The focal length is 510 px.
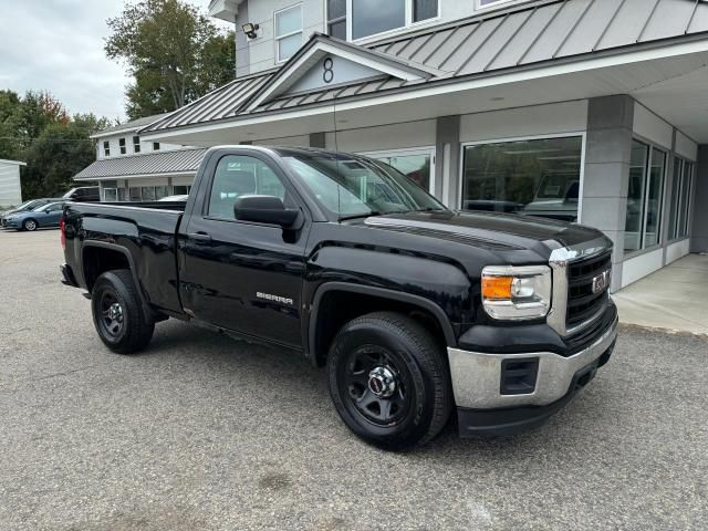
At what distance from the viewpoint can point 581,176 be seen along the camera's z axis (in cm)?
764

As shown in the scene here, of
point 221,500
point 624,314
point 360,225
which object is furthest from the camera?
point 624,314

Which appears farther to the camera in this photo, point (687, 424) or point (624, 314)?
point (624, 314)

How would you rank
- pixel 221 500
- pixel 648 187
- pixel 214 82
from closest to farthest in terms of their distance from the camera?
pixel 221 500
pixel 648 187
pixel 214 82

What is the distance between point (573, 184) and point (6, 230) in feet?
95.2

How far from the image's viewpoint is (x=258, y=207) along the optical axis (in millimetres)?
3332

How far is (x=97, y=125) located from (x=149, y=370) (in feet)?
174

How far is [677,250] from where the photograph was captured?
11.9 meters

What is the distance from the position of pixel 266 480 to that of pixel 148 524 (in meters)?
0.64

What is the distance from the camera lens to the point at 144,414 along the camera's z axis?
374cm

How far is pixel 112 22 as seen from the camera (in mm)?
37875

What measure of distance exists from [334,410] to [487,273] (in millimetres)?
1703

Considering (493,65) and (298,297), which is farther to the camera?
(493,65)

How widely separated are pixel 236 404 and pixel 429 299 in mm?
1900

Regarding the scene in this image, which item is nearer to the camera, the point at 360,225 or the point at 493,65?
the point at 360,225

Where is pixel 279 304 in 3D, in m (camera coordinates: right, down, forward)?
(-0.53, 0.28, 3.59)

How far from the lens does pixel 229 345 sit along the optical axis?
17.6ft

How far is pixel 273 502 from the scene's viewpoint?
2.68 meters

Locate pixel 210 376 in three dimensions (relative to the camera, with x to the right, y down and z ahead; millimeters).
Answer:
(-1270, 985, 4496)

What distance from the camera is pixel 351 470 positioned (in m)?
2.98

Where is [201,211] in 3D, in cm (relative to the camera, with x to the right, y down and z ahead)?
(-125, -44, 418)

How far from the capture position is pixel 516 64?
252 inches

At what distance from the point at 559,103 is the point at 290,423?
6480 millimetres
